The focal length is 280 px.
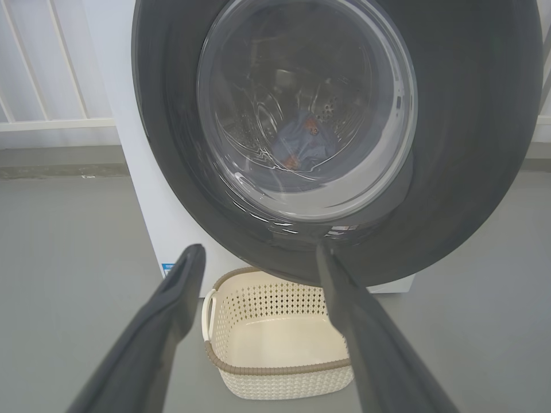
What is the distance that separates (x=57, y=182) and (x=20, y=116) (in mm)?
288

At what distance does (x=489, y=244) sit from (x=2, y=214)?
1602 millimetres

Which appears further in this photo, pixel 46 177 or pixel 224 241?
pixel 46 177

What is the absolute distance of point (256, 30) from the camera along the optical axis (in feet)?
1.298

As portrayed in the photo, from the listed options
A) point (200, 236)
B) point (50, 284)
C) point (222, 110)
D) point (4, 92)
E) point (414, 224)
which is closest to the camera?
point (414, 224)

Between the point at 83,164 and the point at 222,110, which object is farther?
the point at 83,164

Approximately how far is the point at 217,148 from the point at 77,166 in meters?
0.936

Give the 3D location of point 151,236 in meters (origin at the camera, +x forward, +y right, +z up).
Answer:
(0.557, -0.245, -0.061)

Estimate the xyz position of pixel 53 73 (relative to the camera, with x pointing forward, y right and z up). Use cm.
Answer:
(96.5, -80.4, 48.4)

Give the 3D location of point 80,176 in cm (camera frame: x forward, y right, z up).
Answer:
(118.6, -84.4, 13.0)

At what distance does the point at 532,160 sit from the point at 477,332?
1.129 meters

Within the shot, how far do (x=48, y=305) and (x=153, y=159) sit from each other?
487 millimetres

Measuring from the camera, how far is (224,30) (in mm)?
384

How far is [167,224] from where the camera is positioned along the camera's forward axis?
1.783 ft

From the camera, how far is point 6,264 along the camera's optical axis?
751mm

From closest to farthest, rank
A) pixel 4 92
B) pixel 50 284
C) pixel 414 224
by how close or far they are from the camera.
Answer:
pixel 414 224 → pixel 50 284 → pixel 4 92

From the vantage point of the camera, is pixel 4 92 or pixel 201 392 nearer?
pixel 201 392

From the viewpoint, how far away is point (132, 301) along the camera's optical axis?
65.6 cm

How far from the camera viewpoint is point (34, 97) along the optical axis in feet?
3.312

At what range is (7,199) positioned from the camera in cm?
102.9

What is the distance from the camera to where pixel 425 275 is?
71.9cm

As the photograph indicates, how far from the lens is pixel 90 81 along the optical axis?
986 mm

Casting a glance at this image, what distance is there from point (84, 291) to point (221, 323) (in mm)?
396
